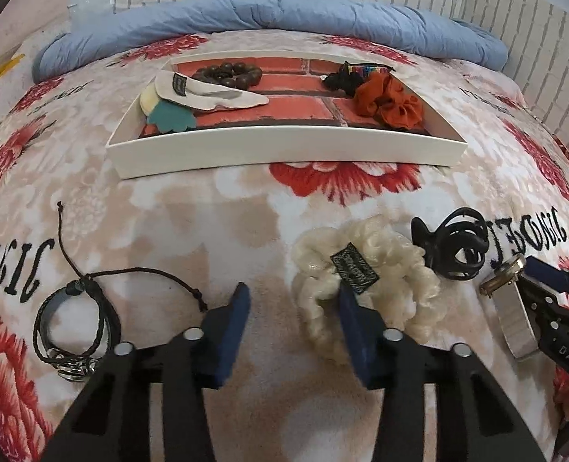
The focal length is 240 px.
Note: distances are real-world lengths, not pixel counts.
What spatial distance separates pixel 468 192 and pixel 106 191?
0.34 meters

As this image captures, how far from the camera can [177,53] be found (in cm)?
40.1

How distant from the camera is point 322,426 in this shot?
8.5 centimetres

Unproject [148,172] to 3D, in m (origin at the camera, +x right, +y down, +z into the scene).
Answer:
(-0.106, -0.045, 0.165)

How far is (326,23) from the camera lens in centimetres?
55.1

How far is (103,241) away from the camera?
134 millimetres

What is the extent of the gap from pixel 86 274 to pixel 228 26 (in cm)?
79.5

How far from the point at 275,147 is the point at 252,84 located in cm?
15.6

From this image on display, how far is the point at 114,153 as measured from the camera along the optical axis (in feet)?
0.46

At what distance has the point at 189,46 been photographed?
440 mm

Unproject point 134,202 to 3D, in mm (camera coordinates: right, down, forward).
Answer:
(-111, -21, 155)

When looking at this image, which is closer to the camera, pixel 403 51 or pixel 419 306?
pixel 419 306

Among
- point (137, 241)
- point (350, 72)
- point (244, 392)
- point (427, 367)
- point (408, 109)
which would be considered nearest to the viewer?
point (427, 367)

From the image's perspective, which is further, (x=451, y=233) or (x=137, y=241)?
(x=137, y=241)

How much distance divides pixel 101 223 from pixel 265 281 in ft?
0.42

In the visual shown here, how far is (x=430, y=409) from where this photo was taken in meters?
0.08

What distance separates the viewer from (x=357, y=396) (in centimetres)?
9.4
